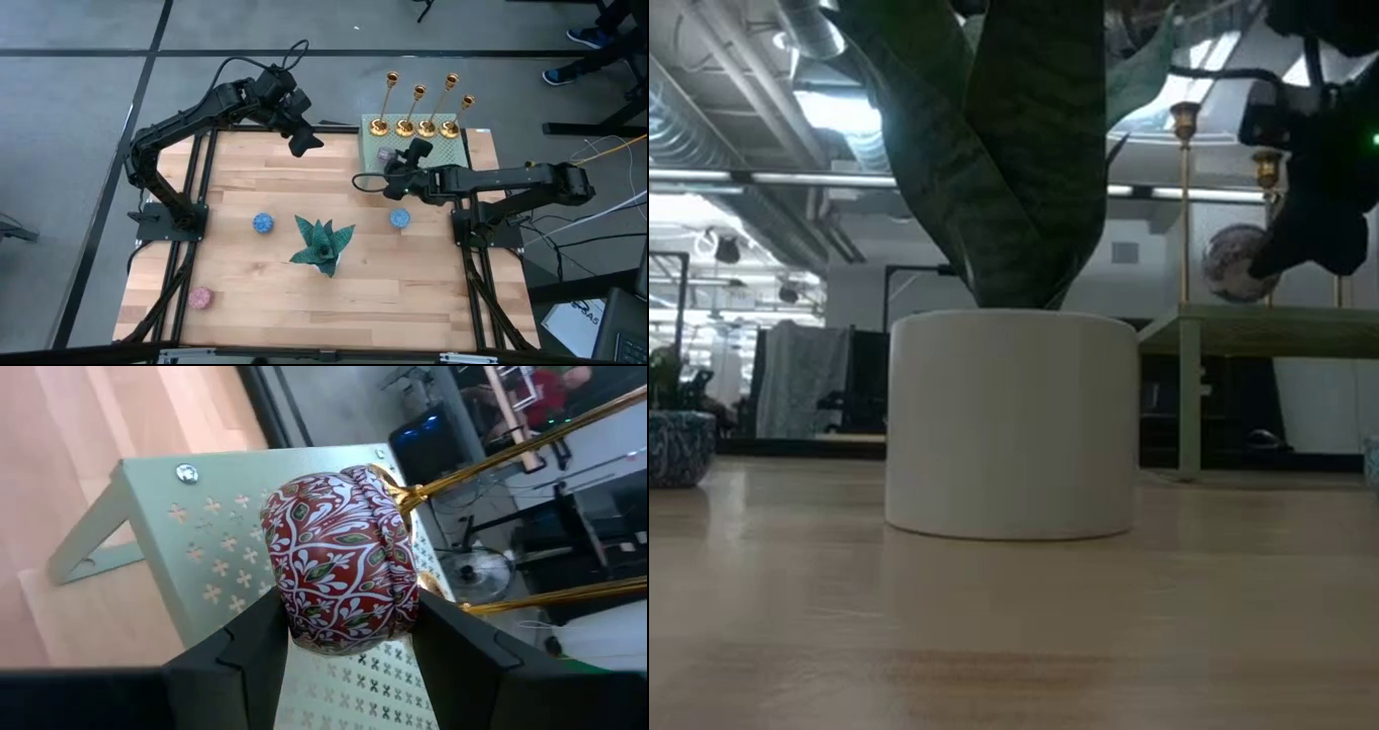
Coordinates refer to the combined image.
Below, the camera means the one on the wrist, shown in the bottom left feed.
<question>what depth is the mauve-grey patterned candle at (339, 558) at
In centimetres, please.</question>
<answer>~8.5 cm</answer>
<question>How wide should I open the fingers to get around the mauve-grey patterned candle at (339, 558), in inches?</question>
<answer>~1.5 in</answer>
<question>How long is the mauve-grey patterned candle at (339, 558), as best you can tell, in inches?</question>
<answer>~2.1 in</answer>
